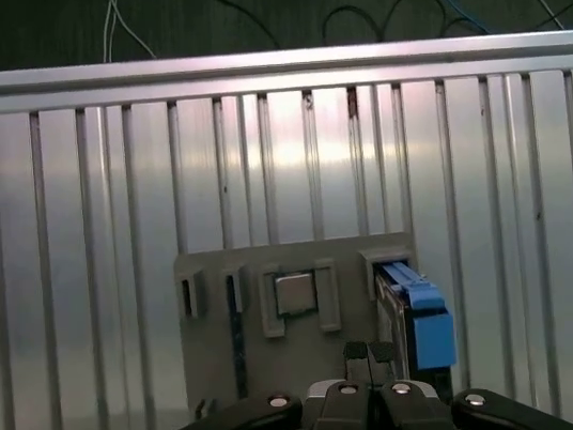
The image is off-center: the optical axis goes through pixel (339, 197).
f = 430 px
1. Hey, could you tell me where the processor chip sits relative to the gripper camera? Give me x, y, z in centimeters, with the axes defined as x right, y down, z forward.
(-3.8, 8.1, 35.5)
